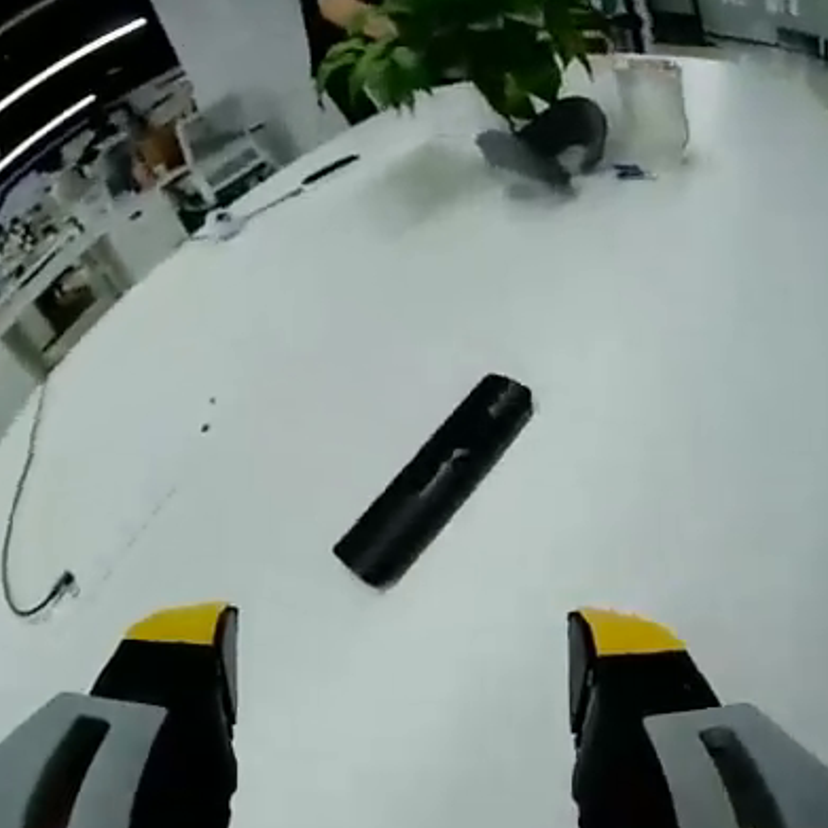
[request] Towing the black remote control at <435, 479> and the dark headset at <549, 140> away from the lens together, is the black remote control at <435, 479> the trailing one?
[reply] yes
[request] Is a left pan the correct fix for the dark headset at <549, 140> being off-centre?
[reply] no
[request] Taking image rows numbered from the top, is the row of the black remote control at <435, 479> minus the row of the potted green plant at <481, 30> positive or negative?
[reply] positive
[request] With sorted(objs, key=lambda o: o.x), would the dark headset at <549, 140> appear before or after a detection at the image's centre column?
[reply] after
